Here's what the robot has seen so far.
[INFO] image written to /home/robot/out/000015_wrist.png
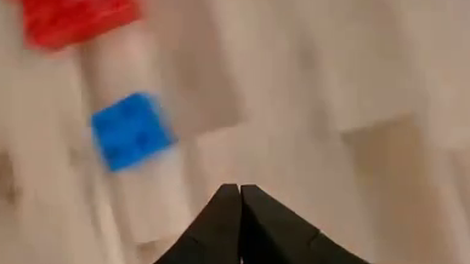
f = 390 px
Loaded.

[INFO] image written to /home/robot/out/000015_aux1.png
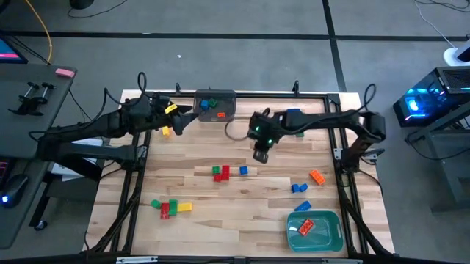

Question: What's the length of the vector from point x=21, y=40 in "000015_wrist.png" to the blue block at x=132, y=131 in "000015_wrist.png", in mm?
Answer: 105

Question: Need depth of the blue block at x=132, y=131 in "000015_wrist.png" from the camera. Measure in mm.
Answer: 203

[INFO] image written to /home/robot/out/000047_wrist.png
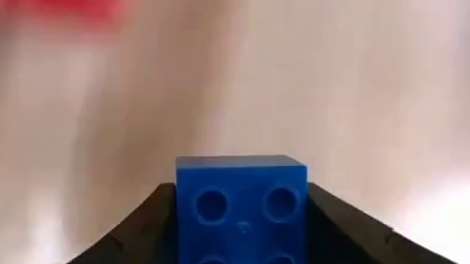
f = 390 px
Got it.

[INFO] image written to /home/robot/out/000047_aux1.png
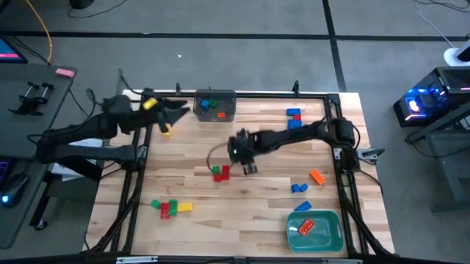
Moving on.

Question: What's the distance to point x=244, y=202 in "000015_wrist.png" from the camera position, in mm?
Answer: 92

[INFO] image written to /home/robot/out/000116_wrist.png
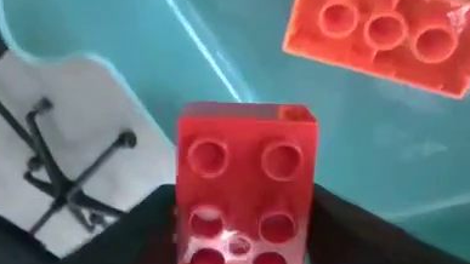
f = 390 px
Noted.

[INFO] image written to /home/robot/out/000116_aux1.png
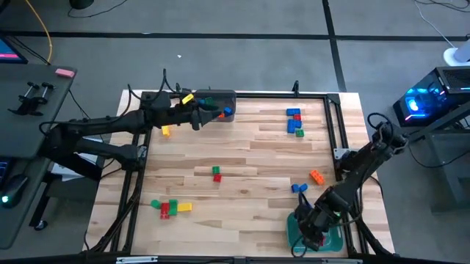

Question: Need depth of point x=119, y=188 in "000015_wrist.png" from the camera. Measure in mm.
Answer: 223

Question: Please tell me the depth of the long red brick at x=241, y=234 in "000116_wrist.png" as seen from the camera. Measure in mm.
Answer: 92

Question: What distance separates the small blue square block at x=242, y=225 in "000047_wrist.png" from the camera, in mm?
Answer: 90

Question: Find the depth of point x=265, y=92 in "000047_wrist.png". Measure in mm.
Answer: 178

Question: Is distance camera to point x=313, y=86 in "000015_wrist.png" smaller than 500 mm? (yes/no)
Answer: Yes.

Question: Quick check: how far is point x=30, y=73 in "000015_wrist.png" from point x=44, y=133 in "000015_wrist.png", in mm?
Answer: 39

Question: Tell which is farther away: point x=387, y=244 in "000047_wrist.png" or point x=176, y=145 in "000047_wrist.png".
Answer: point x=176, y=145 in "000047_wrist.png"

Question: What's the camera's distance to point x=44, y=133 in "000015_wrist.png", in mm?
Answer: 231

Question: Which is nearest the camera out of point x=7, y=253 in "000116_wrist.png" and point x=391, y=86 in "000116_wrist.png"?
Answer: point x=391, y=86 in "000116_wrist.png"

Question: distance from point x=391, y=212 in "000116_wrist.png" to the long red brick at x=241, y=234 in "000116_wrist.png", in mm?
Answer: 139

